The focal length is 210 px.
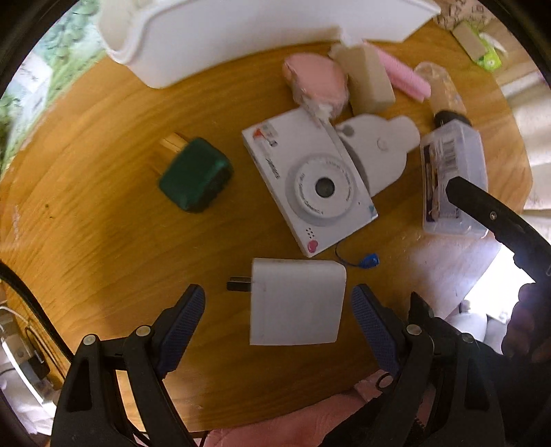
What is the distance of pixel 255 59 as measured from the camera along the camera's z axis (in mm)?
137

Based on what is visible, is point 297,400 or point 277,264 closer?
point 277,264

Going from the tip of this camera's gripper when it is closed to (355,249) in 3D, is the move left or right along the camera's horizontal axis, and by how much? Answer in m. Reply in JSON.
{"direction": "right", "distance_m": 0.060}

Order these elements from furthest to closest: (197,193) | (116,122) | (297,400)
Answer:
(297,400)
(116,122)
(197,193)

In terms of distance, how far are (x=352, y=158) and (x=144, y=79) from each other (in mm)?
167

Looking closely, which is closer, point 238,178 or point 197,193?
point 197,193

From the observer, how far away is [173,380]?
0.459 feet

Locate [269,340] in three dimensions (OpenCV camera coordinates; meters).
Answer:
(-0.004, 0.068, 0.116)

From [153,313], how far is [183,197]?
103 millimetres

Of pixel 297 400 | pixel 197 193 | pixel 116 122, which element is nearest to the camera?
pixel 197 193

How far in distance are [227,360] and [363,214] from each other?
0.15m

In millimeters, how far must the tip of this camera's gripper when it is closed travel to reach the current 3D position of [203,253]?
54

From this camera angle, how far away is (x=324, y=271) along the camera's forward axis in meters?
0.12

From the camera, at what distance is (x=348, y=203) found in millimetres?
123

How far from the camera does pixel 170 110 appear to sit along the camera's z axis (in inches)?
5.22

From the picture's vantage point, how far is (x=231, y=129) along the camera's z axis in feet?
0.45

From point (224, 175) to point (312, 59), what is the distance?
0.11 m

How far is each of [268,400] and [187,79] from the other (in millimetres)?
293

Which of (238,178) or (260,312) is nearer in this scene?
(260,312)

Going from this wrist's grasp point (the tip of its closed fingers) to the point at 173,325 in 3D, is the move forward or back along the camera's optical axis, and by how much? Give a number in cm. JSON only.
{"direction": "back", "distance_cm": 5.7}

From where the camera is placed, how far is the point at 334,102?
109mm

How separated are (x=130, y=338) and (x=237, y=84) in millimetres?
178

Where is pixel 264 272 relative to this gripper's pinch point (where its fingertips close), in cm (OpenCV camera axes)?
(-0.6, -1.1, -1.6)

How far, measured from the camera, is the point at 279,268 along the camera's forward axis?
0.12m

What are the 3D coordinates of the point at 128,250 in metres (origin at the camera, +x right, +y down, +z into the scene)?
(-0.113, 0.016, 0.134)

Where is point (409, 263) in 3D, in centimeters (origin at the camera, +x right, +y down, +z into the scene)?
(11.7, 2.9, 15.6)

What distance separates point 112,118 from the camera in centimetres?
12.7
